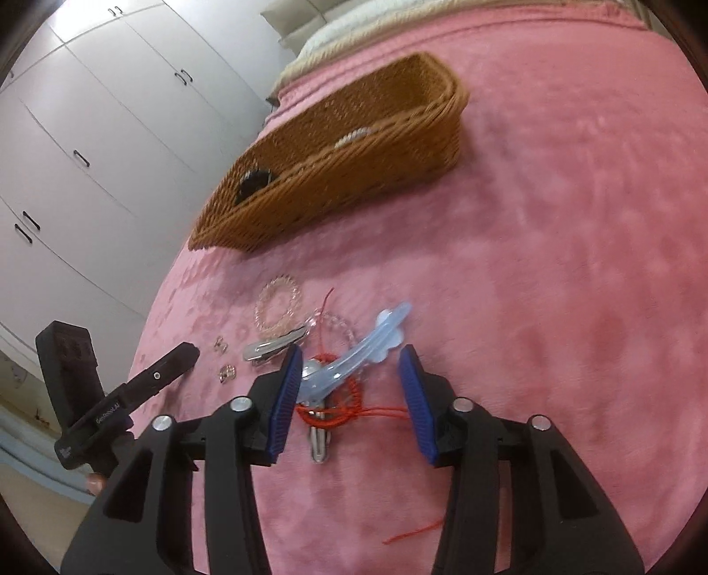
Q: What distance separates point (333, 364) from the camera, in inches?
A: 5.3in
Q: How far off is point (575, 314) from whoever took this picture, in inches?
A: 3.5in
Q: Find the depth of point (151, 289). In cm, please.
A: 94.3cm
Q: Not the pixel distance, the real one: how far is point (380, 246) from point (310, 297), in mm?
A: 59mm
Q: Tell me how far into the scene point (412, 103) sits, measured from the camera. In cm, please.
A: 24.5cm
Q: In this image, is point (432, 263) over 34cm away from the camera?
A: no
